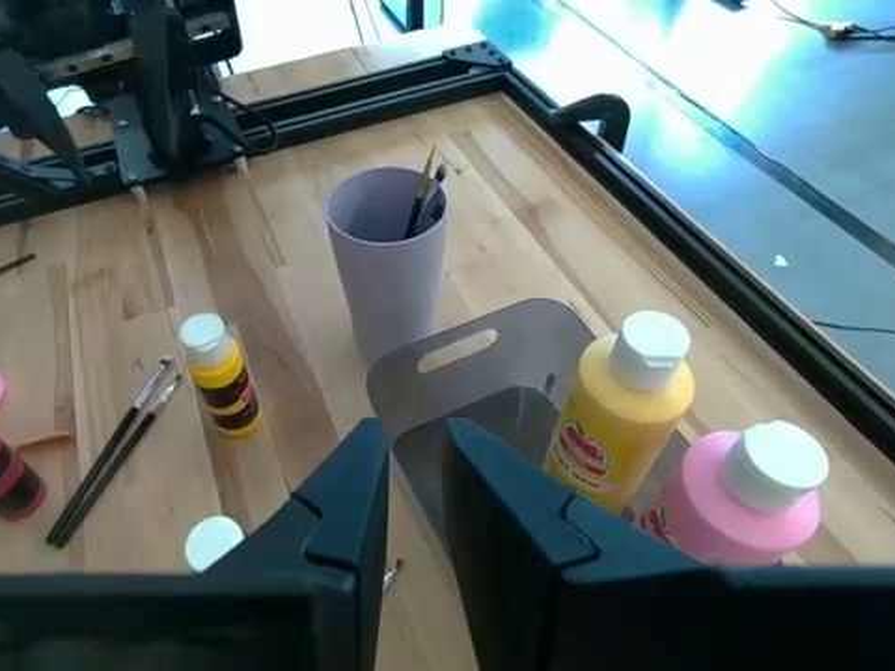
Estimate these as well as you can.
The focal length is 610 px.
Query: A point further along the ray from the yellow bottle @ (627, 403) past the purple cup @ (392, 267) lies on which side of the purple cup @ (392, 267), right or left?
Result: left
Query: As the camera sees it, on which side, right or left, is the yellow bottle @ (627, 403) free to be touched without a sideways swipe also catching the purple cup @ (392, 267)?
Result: right
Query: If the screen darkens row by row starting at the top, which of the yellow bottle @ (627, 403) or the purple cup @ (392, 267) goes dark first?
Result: the purple cup
